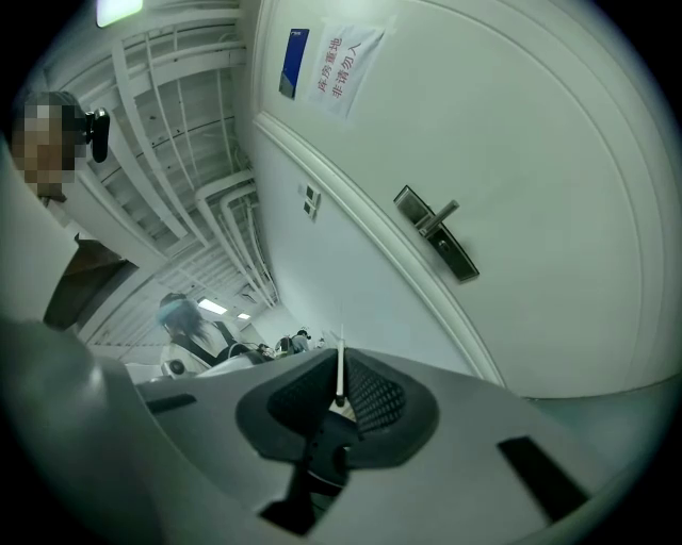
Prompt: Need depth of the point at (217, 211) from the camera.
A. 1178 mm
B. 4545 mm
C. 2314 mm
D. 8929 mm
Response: A

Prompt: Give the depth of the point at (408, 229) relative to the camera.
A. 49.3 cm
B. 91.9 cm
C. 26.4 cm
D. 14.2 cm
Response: A

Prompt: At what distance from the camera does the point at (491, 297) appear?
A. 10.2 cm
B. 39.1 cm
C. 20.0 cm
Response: B

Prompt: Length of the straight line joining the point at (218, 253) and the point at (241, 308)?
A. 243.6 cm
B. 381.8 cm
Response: A

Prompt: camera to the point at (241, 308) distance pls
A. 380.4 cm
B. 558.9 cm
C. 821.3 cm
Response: A

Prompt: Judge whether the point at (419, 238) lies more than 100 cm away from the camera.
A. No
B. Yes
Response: A

